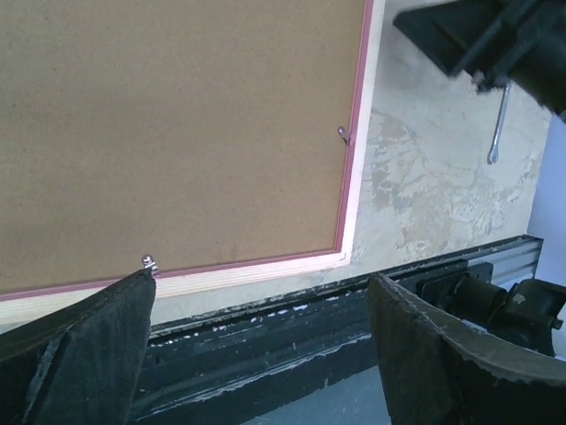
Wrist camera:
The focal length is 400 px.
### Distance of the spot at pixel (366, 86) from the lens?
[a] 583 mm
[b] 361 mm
[b]

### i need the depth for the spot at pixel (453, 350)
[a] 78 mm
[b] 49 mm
[a]

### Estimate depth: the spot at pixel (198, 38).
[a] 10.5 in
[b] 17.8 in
[a]

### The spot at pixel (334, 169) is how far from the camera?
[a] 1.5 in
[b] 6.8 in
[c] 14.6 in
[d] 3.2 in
[c]

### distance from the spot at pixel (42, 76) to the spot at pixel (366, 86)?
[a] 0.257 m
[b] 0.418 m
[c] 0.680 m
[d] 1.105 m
[a]

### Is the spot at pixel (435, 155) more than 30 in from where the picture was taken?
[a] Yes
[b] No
[b]

